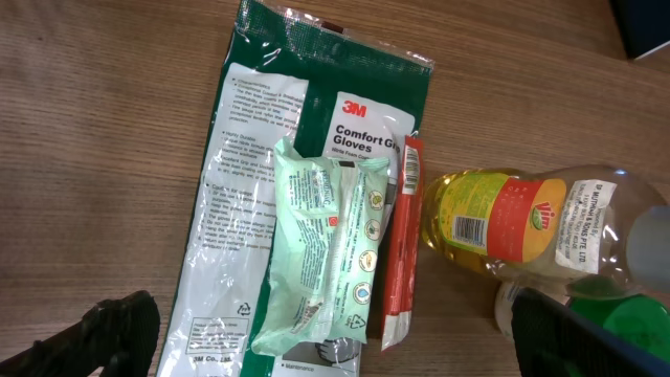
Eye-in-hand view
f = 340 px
The distance between the camera and the slim red packet at (401,267) comes out to 23.2 centimetres.
A ruler laid along the slim red packet at (401,267) would read about 14.2 centimetres.
Relative to the camera, the pale green wipes pack at (331,189) sits at a depth of 19.5 centimetres.
